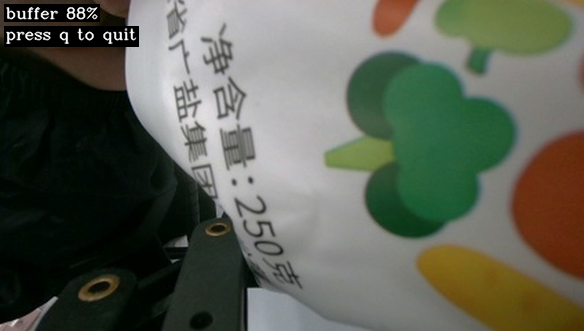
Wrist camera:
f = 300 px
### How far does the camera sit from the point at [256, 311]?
200 millimetres

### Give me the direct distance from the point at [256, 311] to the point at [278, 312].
19 millimetres

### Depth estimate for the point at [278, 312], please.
189 millimetres

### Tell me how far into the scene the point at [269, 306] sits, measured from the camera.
196 millimetres

